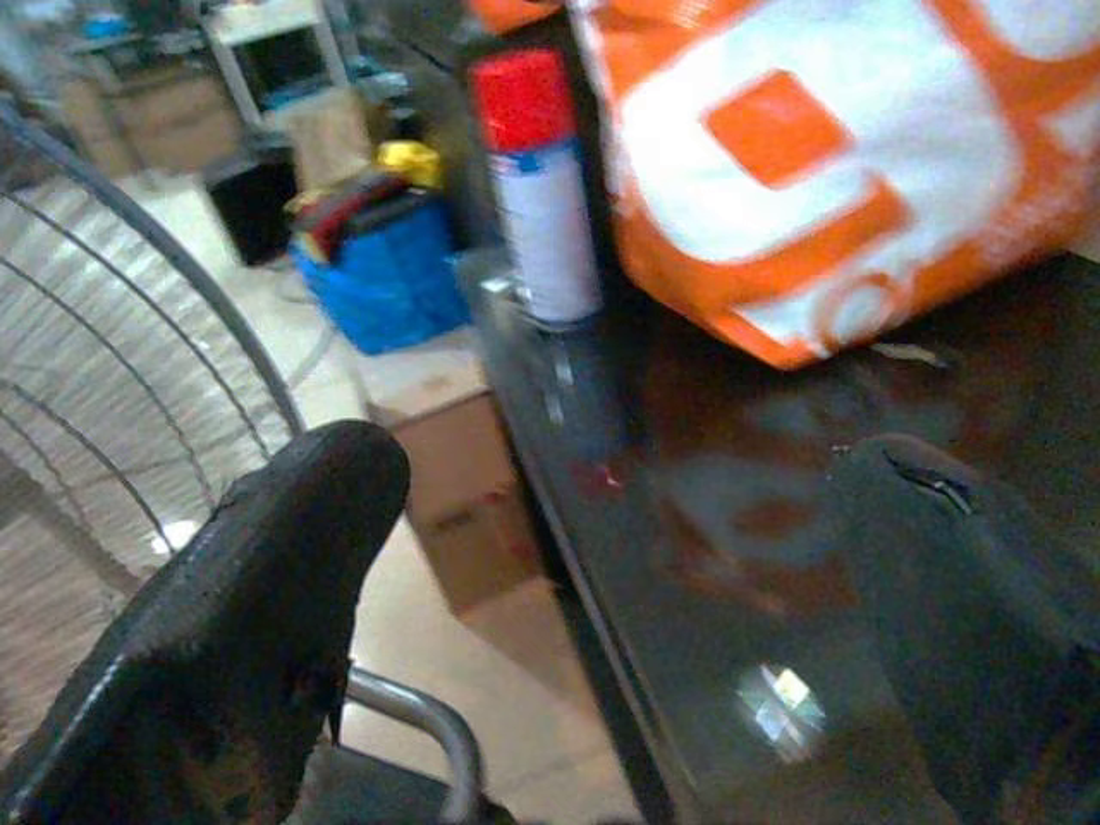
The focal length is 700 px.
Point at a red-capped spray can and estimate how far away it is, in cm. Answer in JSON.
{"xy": [521, 90], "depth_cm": 44.1}
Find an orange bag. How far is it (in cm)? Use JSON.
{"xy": [831, 164], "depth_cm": 37.6}
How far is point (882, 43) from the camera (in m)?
0.349
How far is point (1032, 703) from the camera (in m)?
0.060
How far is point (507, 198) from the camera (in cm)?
49.0
